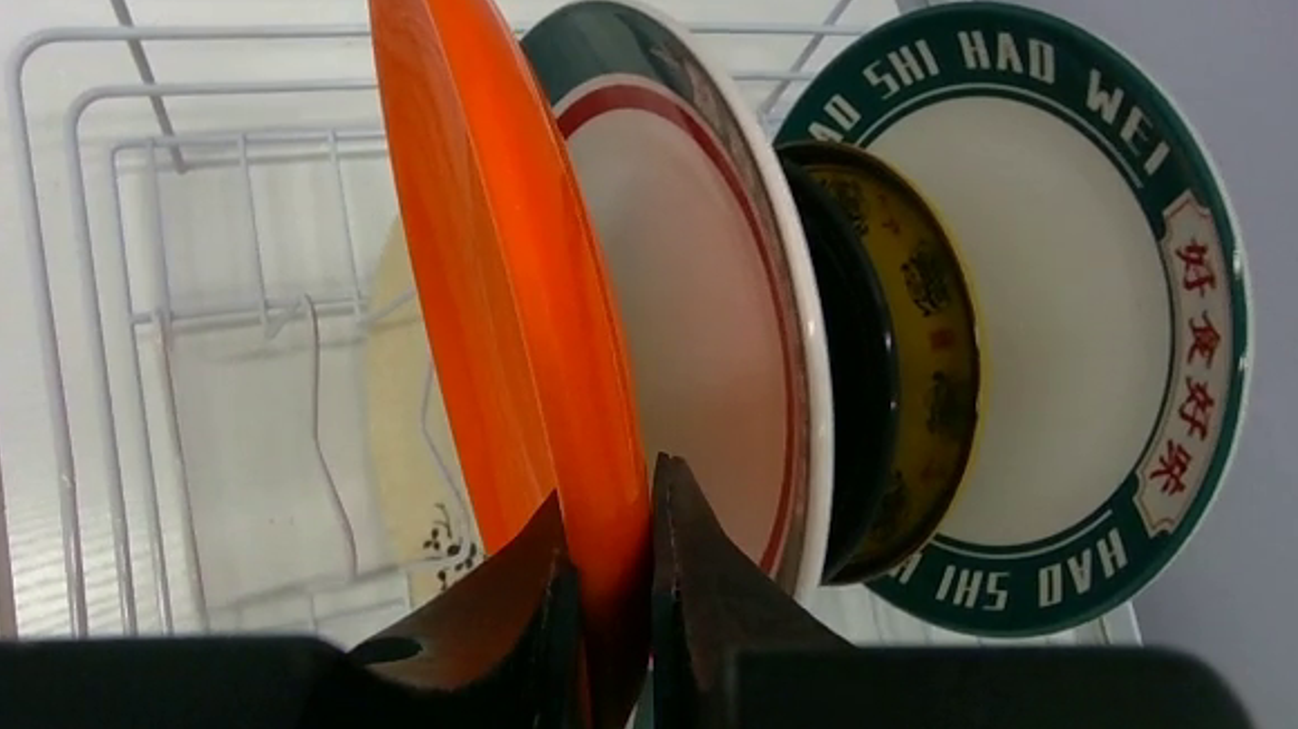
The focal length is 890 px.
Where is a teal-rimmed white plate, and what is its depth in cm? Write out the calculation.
Location: (1077, 195)
Opposite edges: (970, 2), (1098, 612)
Span in pixels = √((1098 − 970)² + (612 − 2)²) = 623 px
Physical span ≈ 17.9 cm
Distance = focal length × physical span ÷ span in pixels = 890 × 17.9 ÷ 623 = 25.6 cm
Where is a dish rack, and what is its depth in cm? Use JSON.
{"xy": [157, 285], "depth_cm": 31.1}
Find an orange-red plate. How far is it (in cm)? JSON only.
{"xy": [560, 336], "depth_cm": 10.2}
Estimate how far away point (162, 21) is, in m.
0.329
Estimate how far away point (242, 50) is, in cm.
33.8
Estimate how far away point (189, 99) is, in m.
0.327
